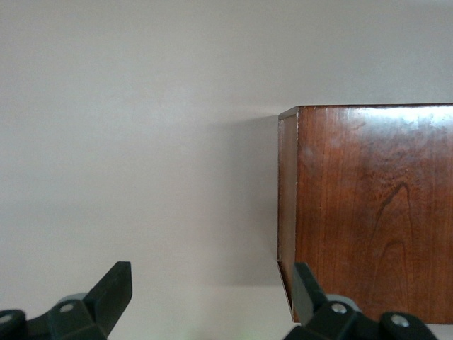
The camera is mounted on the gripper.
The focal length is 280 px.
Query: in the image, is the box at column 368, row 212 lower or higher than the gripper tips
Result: higher
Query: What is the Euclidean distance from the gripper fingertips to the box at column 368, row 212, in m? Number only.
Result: 0.330
